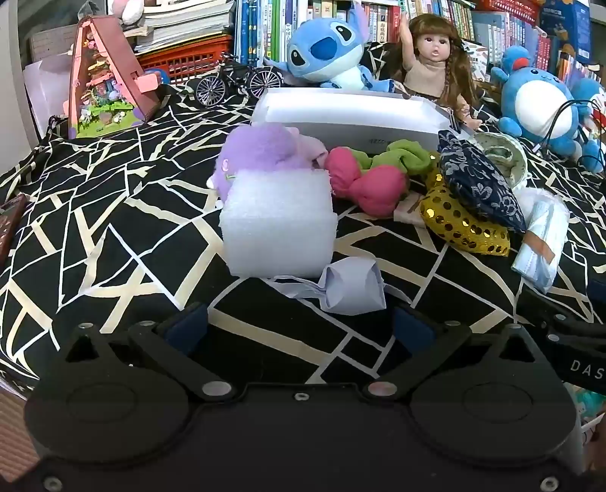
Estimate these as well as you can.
Depth estimate for the spot at (130, 397), please.
Answer:
1.9 inches
Depth estimate for the spot at (509, 58), please.
Answer:
16.1 inches
Depth estimate for the spot at (392, 84), please.
Answer:
18.0 inches
Depth estimate for the spot at (446, 298), please.
Answer:
6.4 inches
Depth estimate for the spot at (274, 17), please.
Answer:
18.5 inches
Depth estimate for the spot at (240, 300), please.
Answer:
6.4 inches
What distance is the spot at (439, 229) from the camera at?
Answer:
7.4 inches
